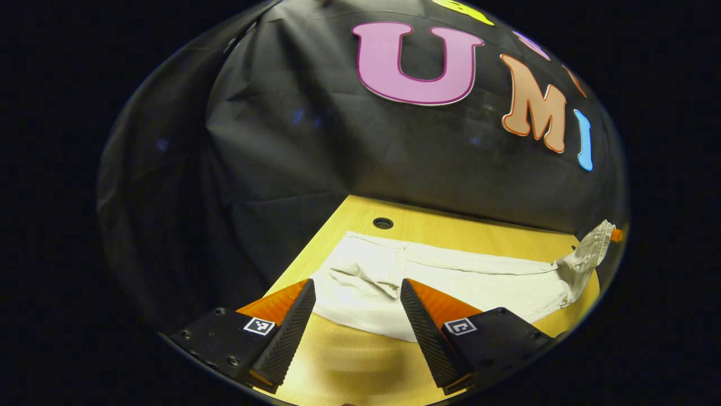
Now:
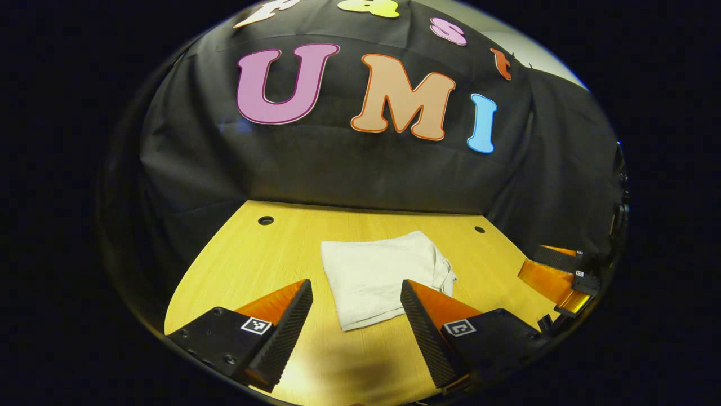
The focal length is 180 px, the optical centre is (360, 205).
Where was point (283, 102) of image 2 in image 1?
[430, 81]
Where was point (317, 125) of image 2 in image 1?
[463, 116]
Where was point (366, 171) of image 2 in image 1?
[505, 176]
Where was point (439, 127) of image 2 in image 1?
[561, 139]
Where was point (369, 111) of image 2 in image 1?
[516, 112]
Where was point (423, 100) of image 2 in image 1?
[551, 109]
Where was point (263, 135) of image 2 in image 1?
[395, 116]
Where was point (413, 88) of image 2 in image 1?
[543, 96]
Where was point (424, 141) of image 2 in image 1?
[550, 152]
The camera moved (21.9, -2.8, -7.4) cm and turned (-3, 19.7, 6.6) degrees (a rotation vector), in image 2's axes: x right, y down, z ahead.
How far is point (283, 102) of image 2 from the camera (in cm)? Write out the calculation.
In image 1: (430, 81)
Lens distortion: too large to triangulate
Depth by eye ≈ 38.7 cm
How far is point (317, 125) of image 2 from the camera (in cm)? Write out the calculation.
In image 1: (463, 116)
Lens distortion: too large to triangulate
Depth by eye ≈ 44.7 cm
